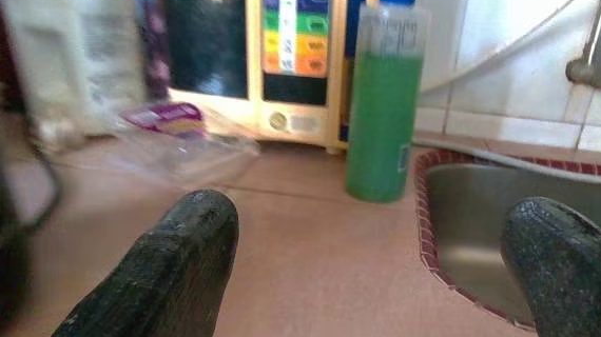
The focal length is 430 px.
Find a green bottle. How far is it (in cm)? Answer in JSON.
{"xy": [384, 108], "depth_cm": 35.2}
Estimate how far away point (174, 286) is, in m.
0.066
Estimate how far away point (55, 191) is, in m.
0.358
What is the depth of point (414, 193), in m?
0.415
